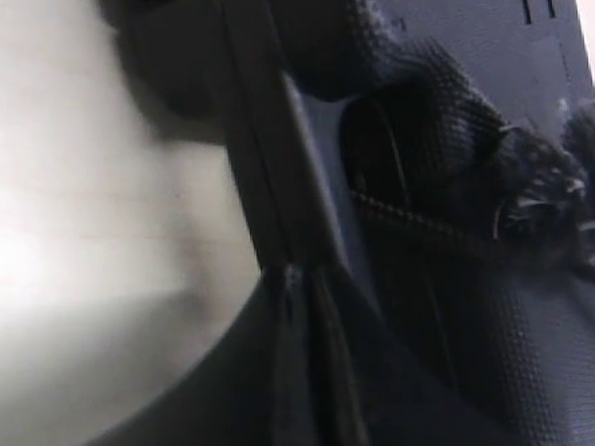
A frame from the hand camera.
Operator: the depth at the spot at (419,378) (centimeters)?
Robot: 8.1 centimeters
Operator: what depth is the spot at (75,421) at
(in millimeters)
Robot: 126 millimeters
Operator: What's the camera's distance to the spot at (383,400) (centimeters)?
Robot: 7.4 centimeters
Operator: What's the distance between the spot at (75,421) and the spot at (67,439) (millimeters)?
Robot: 3 millimeters
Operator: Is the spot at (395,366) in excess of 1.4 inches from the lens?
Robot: yes
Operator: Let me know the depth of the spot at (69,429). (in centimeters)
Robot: 12.4 centimeters
